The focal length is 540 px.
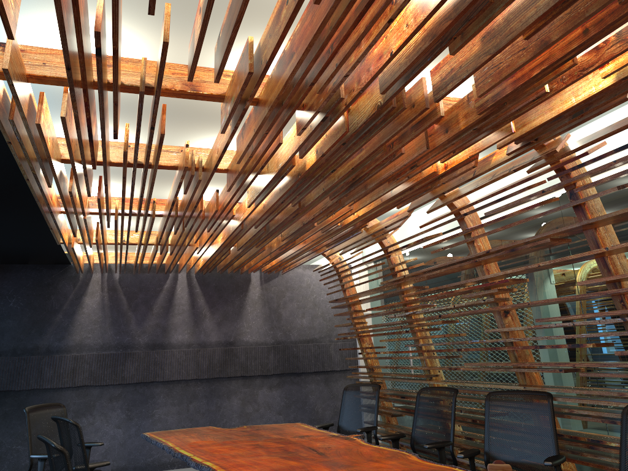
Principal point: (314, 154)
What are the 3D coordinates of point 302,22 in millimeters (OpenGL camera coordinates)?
(-54, 625, -2551)

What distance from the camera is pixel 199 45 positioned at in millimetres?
2404

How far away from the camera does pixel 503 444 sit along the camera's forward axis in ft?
14.1

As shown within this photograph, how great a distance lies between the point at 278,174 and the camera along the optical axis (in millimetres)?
4183

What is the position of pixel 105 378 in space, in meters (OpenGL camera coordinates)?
(-3.11, -3.34, -8.03)

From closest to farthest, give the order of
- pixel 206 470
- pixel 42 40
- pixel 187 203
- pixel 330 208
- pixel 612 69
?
1. pixel 612 69
2. pixel 42 40
3. pixel 206 470
4. pixel 187 203
5. pixel 330 208

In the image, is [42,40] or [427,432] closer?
[42,40]

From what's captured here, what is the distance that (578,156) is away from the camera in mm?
3628

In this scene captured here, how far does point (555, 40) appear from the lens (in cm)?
250

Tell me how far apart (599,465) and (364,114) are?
3188 millimetres

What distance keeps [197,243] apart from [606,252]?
4.69m

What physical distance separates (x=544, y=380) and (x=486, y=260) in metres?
1.87

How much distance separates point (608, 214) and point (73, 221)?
478 centimetres

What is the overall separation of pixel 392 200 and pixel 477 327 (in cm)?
273

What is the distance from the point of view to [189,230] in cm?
589

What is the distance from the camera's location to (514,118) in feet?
11.0

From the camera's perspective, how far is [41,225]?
231 inches

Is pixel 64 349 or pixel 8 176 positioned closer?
pixel 8 176

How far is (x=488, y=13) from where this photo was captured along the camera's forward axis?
2320mm

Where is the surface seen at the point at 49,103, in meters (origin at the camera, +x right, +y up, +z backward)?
(-2.10, 0.41, -4.29)

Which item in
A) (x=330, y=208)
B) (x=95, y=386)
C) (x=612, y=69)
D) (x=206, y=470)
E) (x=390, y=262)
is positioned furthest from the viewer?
(x=95, y=386)

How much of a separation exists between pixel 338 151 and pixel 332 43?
4.69ft
